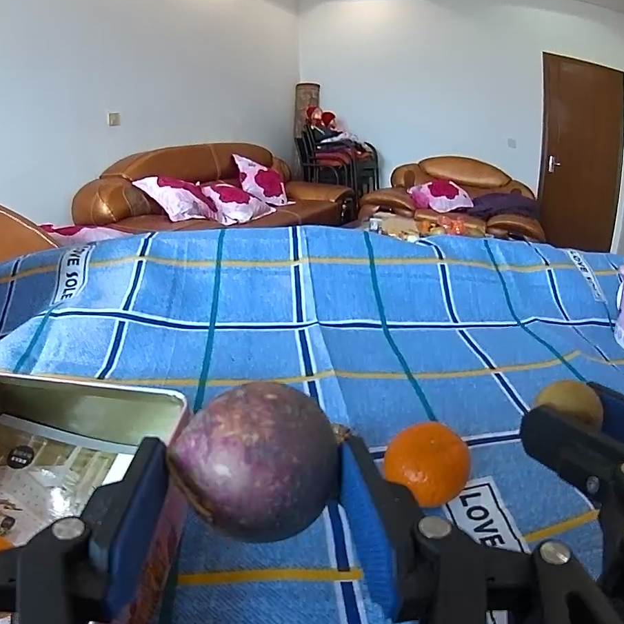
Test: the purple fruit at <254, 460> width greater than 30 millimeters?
Yes

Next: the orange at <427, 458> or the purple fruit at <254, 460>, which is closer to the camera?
purple fruit

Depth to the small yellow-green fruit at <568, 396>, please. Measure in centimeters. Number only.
11.3

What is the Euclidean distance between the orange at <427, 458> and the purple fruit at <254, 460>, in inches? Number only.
4.8

